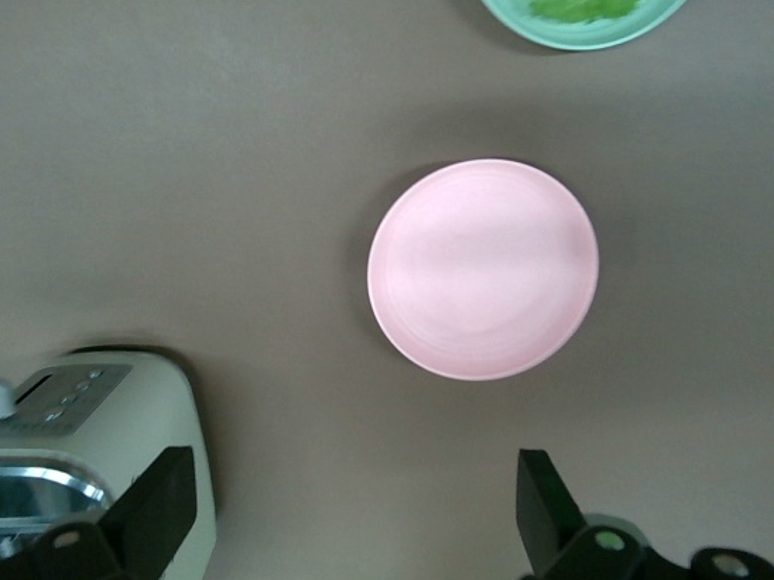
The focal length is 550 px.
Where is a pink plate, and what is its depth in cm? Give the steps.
Location: (485, 266)
Edges: (369, 269), (598, 269)
Size in pixels = 598 - 369 = 229 px
Actual size ≈ 19.8 cm
Distance = focal length · actual size / size in pixels = 550 · 19.8 / 229 = 47.6 cm
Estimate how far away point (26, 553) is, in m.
0.104
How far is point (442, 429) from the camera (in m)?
0.549
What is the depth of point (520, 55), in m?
0.443
